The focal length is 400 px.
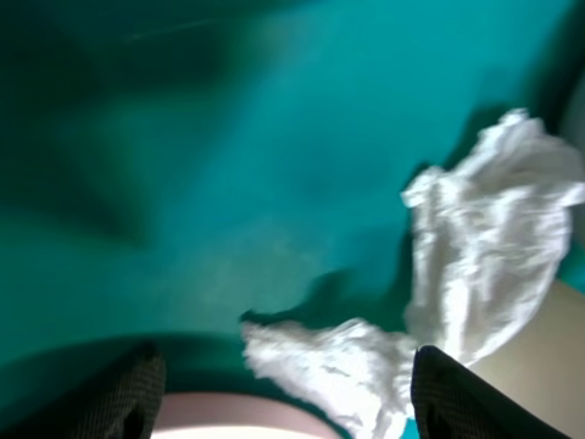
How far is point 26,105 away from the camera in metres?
0.090

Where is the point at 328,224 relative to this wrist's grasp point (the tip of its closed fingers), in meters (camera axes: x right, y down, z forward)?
(0.013, -0.032, 0.028)

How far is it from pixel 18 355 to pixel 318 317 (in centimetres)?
9.7

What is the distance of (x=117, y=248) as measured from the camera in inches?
4.40

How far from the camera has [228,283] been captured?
0.126 meters

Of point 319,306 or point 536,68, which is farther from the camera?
point 319,306

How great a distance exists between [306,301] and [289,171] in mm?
49

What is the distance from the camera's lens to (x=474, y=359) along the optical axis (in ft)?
0.379

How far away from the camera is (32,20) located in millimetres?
82

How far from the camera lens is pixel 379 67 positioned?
4.09 inches

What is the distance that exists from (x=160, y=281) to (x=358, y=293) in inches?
2.64

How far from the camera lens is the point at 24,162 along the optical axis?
95 millimetres

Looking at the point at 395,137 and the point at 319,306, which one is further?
the point at 319,306

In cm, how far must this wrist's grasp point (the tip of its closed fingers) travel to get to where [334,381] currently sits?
5.8

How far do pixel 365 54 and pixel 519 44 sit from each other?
0.046 metres

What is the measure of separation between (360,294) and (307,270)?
0.92 inches

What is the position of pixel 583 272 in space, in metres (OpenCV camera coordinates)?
(0.119, 0.022, 0.160)

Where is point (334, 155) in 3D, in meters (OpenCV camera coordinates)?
(0.012, -0.018, 0.113)

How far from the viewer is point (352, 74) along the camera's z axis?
10.3 cm

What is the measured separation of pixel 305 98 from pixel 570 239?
0.392 feet

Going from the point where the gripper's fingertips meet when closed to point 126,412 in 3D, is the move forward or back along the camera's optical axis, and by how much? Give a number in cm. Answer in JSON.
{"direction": "back", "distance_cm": 2.1}

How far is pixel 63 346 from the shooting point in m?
0.123

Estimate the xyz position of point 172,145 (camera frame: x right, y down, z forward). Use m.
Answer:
(-0.031, -0.019, 0.102)

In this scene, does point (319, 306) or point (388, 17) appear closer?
point (388, 17)

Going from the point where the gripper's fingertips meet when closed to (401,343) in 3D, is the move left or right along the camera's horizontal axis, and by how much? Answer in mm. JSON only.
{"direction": "right", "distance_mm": 35}
